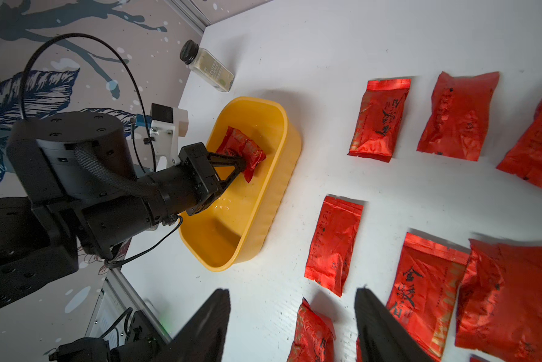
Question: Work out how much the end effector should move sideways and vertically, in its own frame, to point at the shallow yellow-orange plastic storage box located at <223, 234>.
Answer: Left 12.3cm and down 15.8cm

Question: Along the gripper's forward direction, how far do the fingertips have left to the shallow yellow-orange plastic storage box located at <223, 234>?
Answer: Approx. 22.8cm

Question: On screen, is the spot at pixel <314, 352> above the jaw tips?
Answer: No

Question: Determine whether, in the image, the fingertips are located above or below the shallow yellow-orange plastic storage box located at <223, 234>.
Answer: Below

